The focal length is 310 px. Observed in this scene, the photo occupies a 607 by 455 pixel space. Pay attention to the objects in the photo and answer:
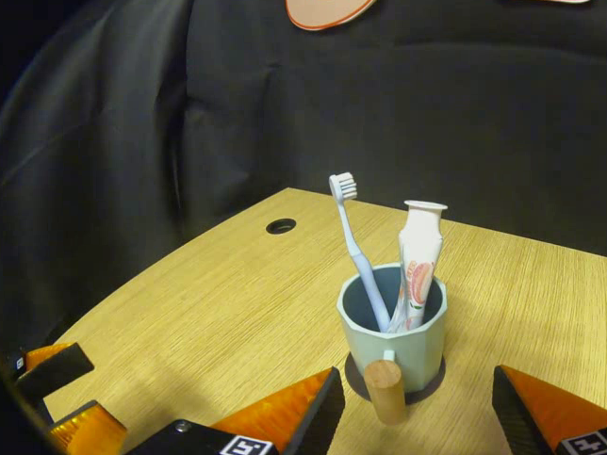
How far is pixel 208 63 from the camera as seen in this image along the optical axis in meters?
0.589

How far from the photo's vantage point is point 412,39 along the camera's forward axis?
1.134 ft

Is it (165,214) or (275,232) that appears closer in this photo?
(275,232)

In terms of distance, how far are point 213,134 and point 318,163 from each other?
27.7 cm

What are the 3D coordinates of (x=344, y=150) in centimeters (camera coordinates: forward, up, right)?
(55.9, 16.7, 7.1)

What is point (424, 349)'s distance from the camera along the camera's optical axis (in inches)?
6.96

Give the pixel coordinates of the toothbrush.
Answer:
(368, 282)

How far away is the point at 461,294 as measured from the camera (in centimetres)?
30.2

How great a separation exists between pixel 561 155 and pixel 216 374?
51.5cm

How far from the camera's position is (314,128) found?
587mm

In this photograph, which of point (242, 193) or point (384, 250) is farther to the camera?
point (242, 193)

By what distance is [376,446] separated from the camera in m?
0.174

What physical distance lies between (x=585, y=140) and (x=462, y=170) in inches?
7.72

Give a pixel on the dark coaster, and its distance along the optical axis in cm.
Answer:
(420,396), 20.4 cm

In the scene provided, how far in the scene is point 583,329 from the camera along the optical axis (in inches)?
7.52

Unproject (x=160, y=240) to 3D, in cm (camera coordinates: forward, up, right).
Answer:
(74.0, -3.0, -39.0)

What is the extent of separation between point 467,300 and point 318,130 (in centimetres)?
45.7

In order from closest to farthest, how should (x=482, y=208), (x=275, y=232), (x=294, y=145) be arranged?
(x=482, y=208)
(x=275, y=232)
(x=294, y=145)

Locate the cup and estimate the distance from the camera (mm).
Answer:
(396, 342), 168 mm

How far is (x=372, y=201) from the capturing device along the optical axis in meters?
0.576
